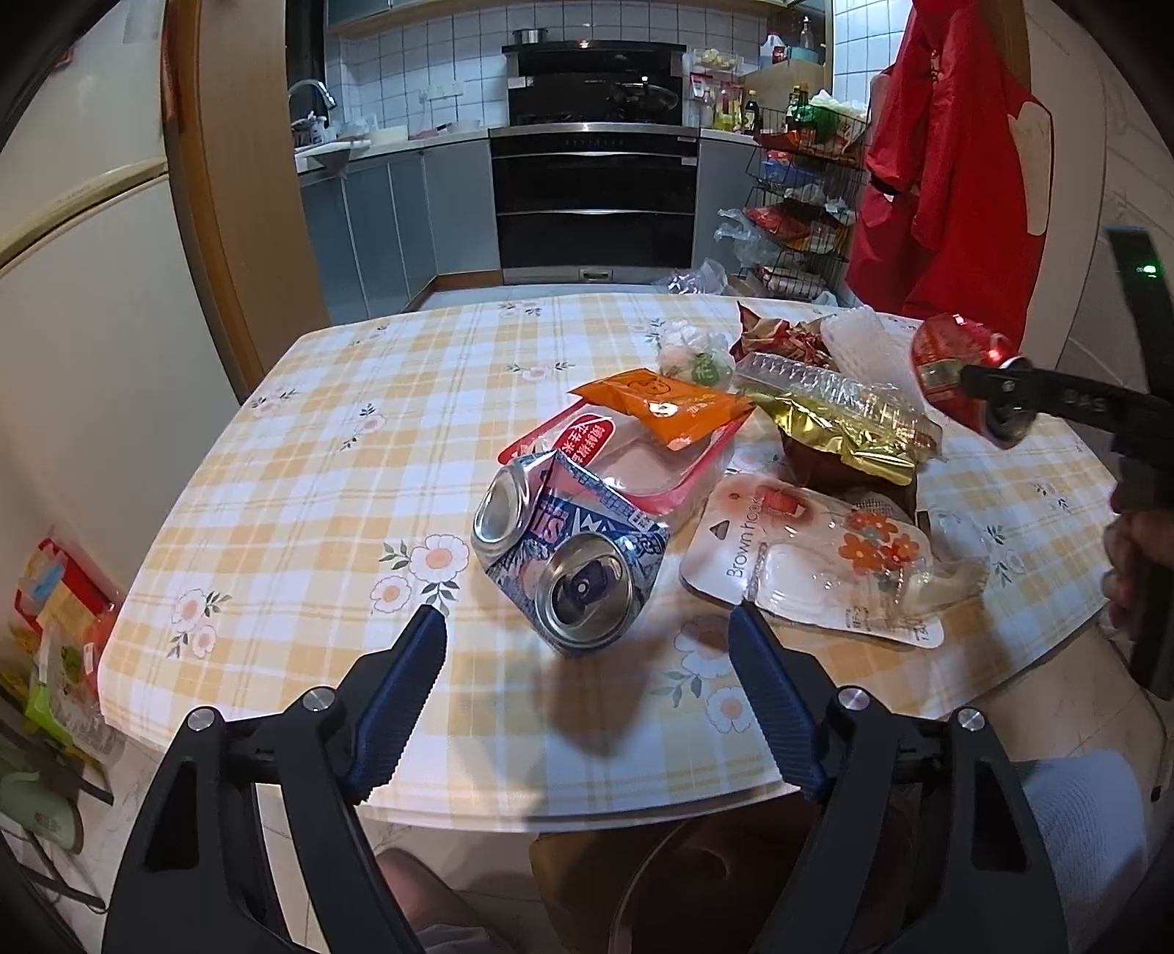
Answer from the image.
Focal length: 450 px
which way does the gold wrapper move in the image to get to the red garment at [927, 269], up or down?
up
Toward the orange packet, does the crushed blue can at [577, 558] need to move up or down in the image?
up
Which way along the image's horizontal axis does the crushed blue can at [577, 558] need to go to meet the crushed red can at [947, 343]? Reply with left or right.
right
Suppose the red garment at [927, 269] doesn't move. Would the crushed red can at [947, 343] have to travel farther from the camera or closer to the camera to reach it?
farther
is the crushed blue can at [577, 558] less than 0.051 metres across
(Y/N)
N.
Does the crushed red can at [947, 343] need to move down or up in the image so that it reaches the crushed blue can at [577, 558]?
down
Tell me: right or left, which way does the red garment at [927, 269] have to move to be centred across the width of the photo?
left
